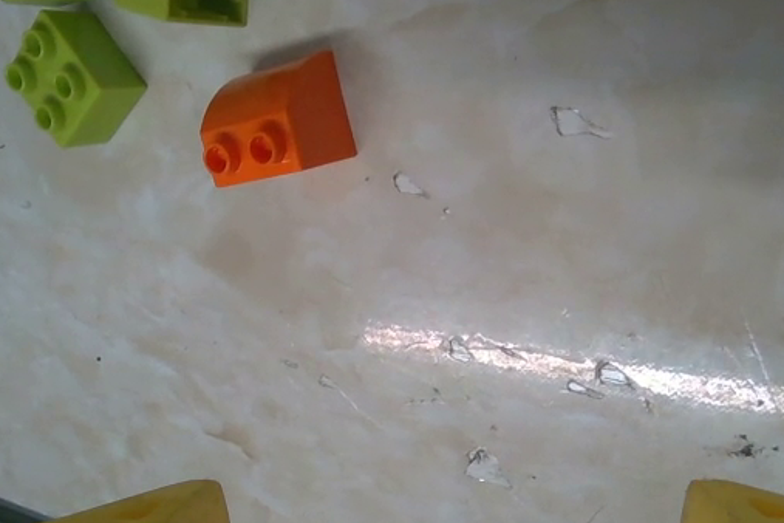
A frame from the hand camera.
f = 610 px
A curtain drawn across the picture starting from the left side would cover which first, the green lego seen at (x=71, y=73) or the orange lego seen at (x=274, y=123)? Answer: the green lego
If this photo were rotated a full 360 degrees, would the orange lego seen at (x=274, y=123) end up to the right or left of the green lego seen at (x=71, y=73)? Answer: right
